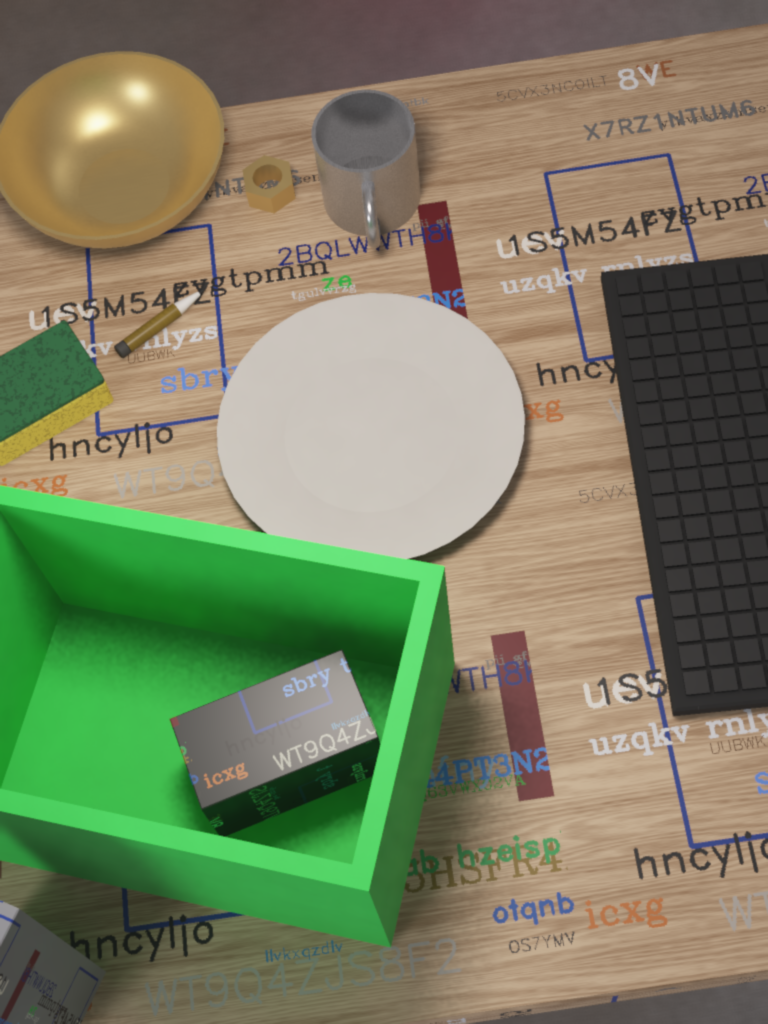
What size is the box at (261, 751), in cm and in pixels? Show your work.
Real span ~ 12.0 cm
Edge pixels: (191, 780), (366, 709)
Span in pixels = sqrt((366 - 191)**2 + (780 - 709)**2) = 189 px
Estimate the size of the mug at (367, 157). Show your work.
Real span ~ 11.2 cm
Edge pixels: (355, 91), (381, 234)
Span in pixels = sqrt((381 - 355)**2 + (234 - 91)**2) = 145 px
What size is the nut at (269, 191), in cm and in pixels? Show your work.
Real span ~ 4.9 cm
Edge pixels: (264, 155), (273, 212)
Span in pixels = sqrt((273 - 264)**2 + (212 - 155)**2) = 58 px
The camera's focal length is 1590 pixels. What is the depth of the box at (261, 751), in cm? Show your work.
Depth = focal length * real span / span in pixels = 1590 * 12.0 / 189 = 101.0 cm
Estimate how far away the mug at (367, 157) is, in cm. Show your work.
Depth = focal length * real span / span in pixels = 1590 * 11.2 / 145 = 122.8 cm
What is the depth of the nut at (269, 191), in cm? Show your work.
Depth = focal length * real span / span in pixels = 1590 * 4.9 / 58 = 134.3 cm
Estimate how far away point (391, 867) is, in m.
0.961
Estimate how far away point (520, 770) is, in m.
1.076
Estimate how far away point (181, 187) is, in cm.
130.2
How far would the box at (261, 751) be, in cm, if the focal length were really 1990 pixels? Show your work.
Depth = focal length * real span / span in pixels = 1990 * 12.0 / 189 = 126.3 cm
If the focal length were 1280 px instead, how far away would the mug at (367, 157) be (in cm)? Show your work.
Depth = focal length * real span / span in pixels = 1280 * 11.2 / 145 = 98.9 cm
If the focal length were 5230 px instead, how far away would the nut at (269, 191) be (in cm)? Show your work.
Depth = focal length * real span / span in pixels = 5230 * 4.9 / 58 = 441.8 cm
